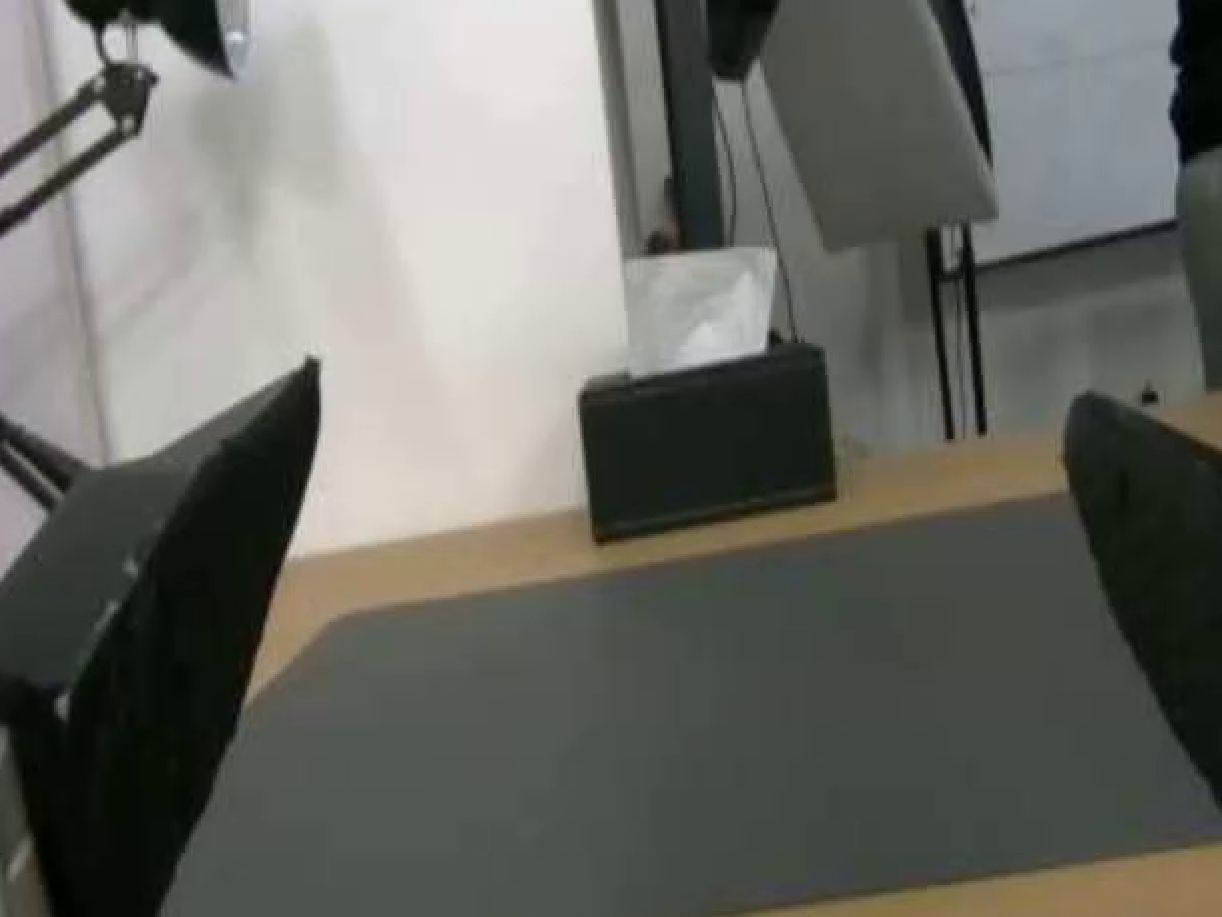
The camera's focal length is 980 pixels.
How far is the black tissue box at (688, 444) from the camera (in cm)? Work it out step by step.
Actual span ≈ 19.4 cm
Opposite edges: (586, 463), (829, 419)
Span in the image = √((829 − 586)² + (463 − 419)²) = 247 px
Depth = focal length × actual span ÷ span in the image = 980 × 19.4 ÷ 247 = 77.0 cm
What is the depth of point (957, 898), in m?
0.300
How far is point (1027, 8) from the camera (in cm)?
281.2
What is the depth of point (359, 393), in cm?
95.9
